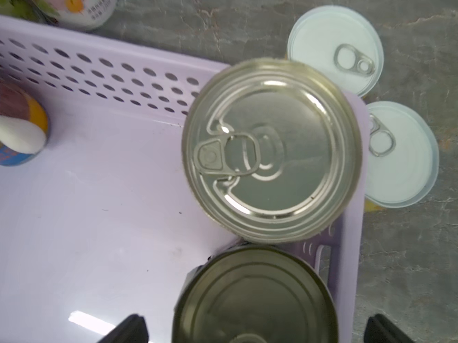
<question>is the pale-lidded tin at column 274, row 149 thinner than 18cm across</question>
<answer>yes</answer>
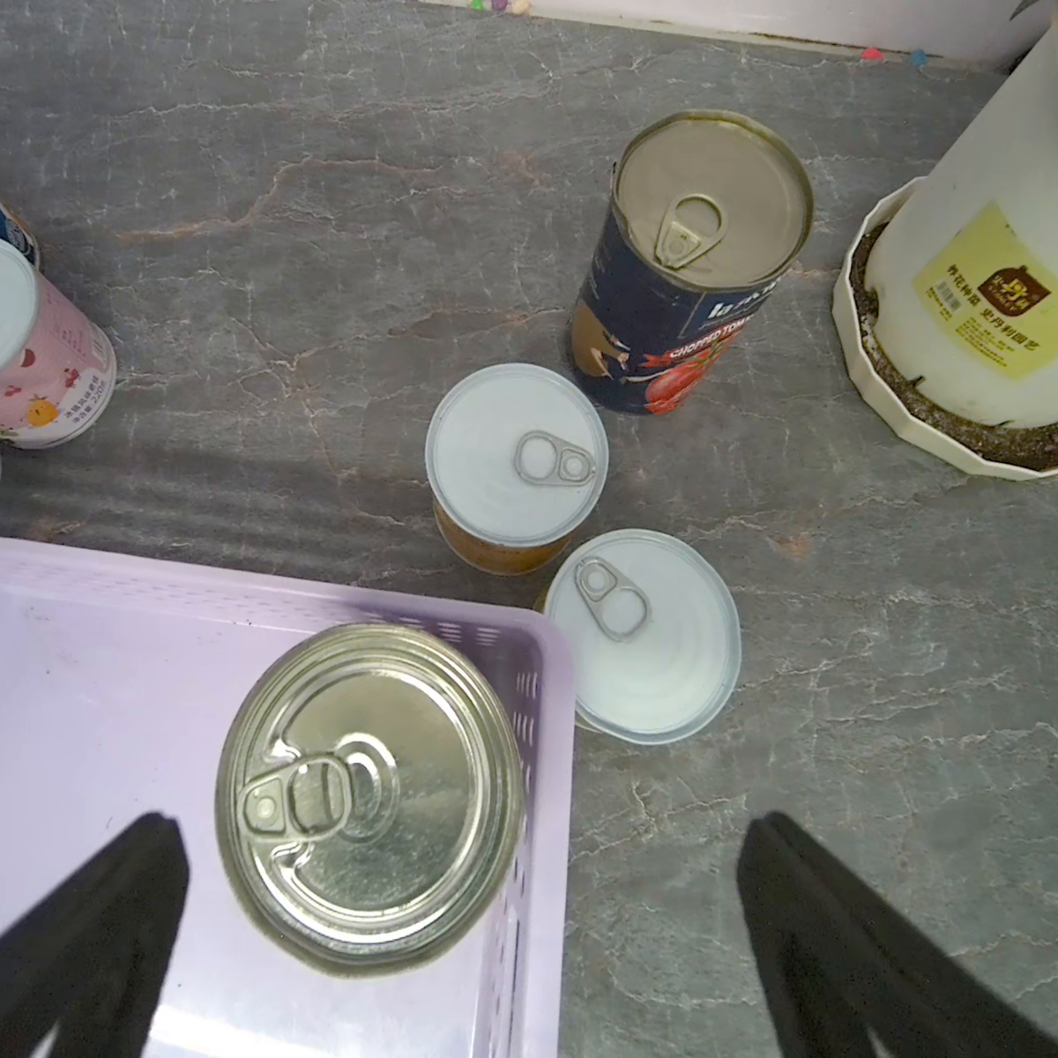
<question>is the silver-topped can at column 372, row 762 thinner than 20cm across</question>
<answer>yes</answer>
